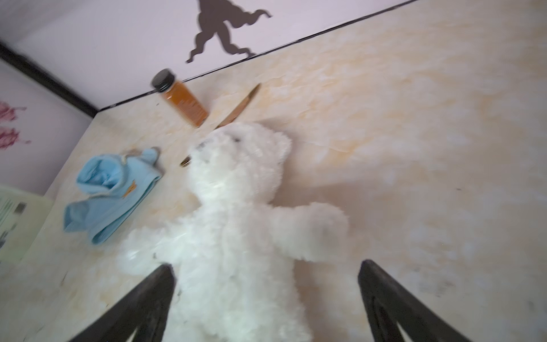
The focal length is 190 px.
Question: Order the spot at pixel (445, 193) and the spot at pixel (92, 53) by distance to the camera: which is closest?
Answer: spot at pixel (445, 193)

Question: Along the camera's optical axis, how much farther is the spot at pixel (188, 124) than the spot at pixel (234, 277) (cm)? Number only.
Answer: 25.1

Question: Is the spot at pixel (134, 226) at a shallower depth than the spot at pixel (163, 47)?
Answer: Yes

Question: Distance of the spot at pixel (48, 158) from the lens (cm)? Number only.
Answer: 59.4

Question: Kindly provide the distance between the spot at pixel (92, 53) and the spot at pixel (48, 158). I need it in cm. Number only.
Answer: 33.8

